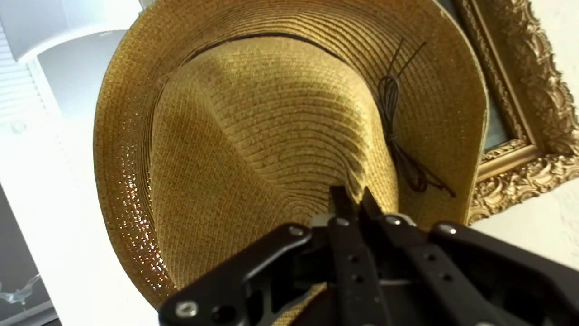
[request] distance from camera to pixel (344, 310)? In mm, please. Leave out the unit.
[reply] 74
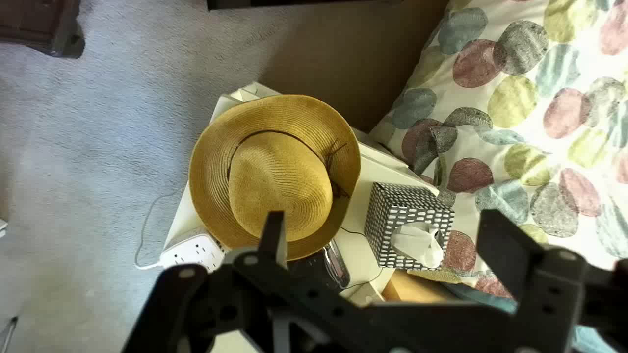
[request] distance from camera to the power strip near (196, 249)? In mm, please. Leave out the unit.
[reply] 681
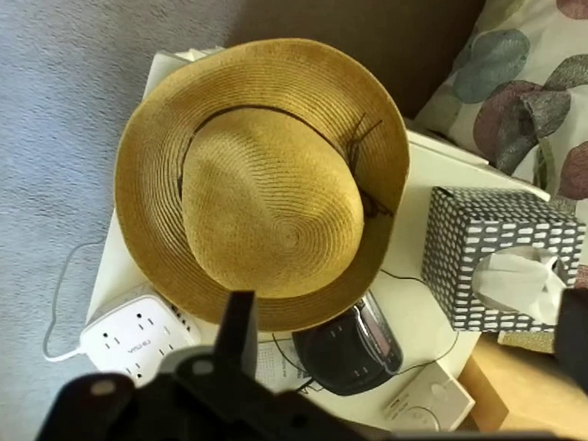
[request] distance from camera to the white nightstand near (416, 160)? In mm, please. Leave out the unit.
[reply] 611
